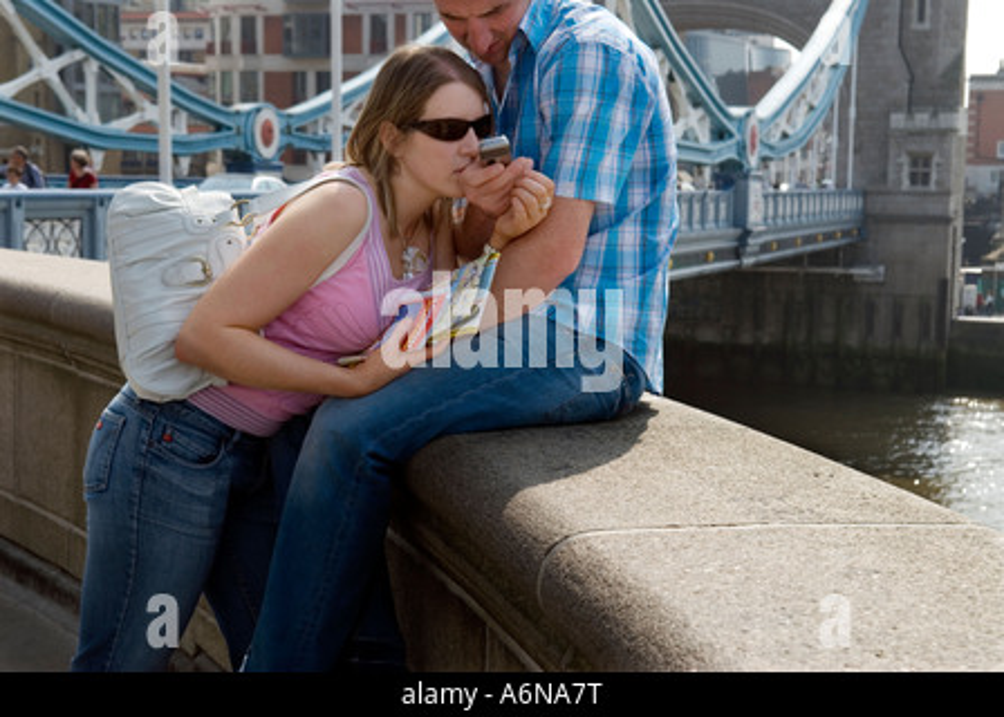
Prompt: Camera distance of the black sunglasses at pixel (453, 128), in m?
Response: Roughly 3.80 metres.

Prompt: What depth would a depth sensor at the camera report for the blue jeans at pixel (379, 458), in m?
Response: Roughly 3.61 metres.

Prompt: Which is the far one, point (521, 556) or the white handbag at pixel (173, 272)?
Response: The white handbag at pixel (173, 272).

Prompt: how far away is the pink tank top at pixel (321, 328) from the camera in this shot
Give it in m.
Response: Roughly 3.76 metres.

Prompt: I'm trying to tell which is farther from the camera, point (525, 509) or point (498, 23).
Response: Point (498, 23).

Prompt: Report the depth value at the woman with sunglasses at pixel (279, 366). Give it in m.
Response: Roughly 3.69 metres.

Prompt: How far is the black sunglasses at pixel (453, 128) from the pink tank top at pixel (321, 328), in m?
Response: Roughly 0.40 metres.

